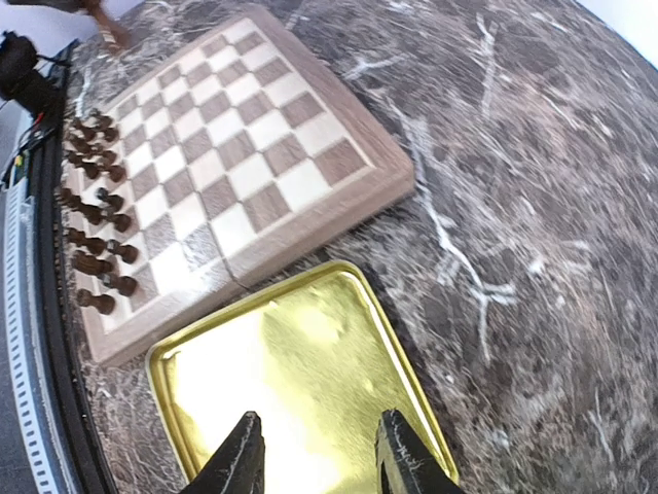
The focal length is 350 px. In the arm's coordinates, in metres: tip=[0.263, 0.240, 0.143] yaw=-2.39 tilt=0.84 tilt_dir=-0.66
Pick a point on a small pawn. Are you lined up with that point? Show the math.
Small pawn: at (124, 285)
Going straight down, the gripper lands at: (357, 401)
Error right in the picture ≈ -0.168 m
Error up in the picture ≈ 0.076 m
Picture right, in the arm's axes = (cos(yaw), sin(yaw)) = (cos(-2.39), sin(-2.39)) = (-0.731, -0.683)
Picture up, in the arm's axes = (-sin(yaw), cos(yaw)) = (0.683, -0.731)
Move = error right × picture right + error up × picture up = -0.168 × (-0.731, -0.683) + 0.076 × (0.683, -0.731) = (0.175, 0.059) m
Goal = tip + move = (0.263, 0.240) + (0.175, 0.059) = (0.438, 0.299) m
Distance to move = √(0.175² + 0.059²) = 0.185 m
Lined up (within 0.02 m)? 0.185 ≥ 0.02, so no
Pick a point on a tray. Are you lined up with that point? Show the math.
Tray: at (306, 354)
Going straight down, the gripper lands at: (357, 401)
Error right in the picture ≈ -0.033 m
Error up in the picture ≈ 0.032 m
Picture right, in the arm's axes = (cos(yaw), sin(yaw)) = (cos(-2.39), sin(-2.39)) = (-0.731, -0.683)
Picture up, in the arm's axes = (-sin(yaw), cos(yaw)) = (0.683, -0.731)
Move = error right × picture right + error up × picture up = -0.033 × (-0.731, -0.683) + 0.032 × (0.683, -0.731) = (0.046, -0.001) m
Goal = tip + move = (0.263, 0.240) + (0.046, -0.001) = (0.309, 0.239) m
Distance to move = √(0.046² + (-0.001)²) = 0.046 m
Lined up (within 0.02 m)? 0.046 ≥ 0.02, so no
